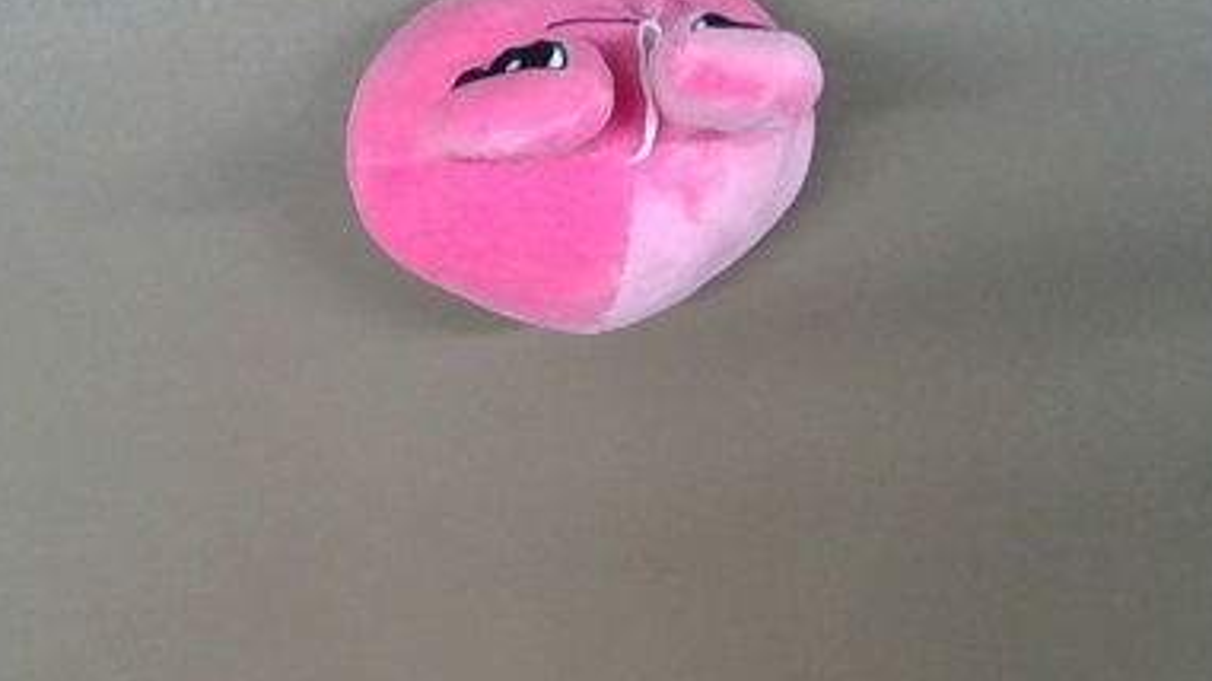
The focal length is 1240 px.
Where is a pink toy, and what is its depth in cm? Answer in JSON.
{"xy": [586, 128], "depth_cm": 39.8}
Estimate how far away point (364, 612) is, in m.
0.655
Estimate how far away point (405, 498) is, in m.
0.635
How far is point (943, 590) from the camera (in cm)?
63.8
